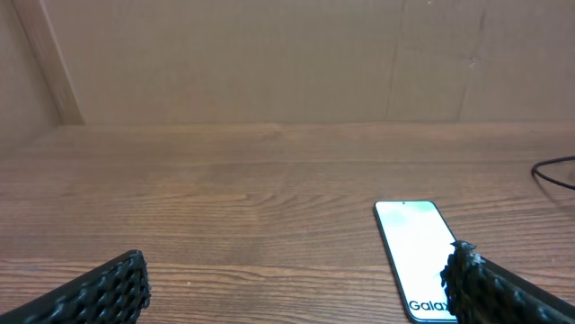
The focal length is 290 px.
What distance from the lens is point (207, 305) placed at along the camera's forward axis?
26.5 centimetres

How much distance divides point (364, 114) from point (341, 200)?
0.908 feet

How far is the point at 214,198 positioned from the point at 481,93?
0.544 meters

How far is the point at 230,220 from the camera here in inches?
14.32

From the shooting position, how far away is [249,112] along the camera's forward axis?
614 mm

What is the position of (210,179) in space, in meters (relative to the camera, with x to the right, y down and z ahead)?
(-0.118, 0.026, 0.445)

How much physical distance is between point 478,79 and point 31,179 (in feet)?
2.650

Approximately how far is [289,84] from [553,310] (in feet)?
1.815

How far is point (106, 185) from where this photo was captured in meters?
0.441

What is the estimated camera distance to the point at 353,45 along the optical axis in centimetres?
54.0

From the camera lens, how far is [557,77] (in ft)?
1.807

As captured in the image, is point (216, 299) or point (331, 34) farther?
point (331, 34)

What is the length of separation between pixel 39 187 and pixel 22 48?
0.322m

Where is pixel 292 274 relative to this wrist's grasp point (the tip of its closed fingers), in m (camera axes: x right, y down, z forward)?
(0.005, 0.078, 0.195)

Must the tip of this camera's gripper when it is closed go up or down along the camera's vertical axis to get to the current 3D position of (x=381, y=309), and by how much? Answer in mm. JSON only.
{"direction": "down", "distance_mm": 95}

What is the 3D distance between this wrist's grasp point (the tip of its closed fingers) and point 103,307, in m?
0.051

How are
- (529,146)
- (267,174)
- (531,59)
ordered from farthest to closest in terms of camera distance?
(531,59) > (529,146) > (267,174)

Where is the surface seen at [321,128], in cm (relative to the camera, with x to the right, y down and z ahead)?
(6.6, -6.9, 59.1)

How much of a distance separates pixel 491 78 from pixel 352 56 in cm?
27.4

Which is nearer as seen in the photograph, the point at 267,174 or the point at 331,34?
the point at 267,174

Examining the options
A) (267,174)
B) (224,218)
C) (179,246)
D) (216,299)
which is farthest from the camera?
(267,174)

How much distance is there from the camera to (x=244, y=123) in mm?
628

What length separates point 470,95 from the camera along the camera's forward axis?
1.886ft

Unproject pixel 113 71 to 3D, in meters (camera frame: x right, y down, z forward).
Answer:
(-0.354, -0.184, 0.586)

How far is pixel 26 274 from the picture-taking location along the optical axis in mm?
302

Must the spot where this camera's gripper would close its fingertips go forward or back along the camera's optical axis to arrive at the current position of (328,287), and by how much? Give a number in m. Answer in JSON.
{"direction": "forward", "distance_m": 0.181}

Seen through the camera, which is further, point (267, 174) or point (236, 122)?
point (236, 122)
